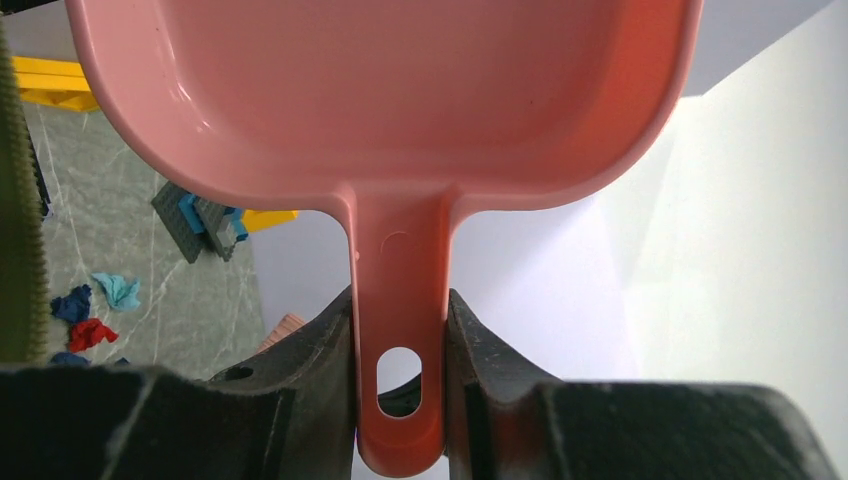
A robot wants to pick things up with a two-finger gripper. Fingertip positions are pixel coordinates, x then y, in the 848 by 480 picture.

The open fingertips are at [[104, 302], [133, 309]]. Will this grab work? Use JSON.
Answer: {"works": true}

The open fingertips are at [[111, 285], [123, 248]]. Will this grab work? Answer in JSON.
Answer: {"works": false, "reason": "slips"}

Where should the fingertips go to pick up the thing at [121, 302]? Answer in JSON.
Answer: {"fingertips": [[112, 312], [125, 274]]}

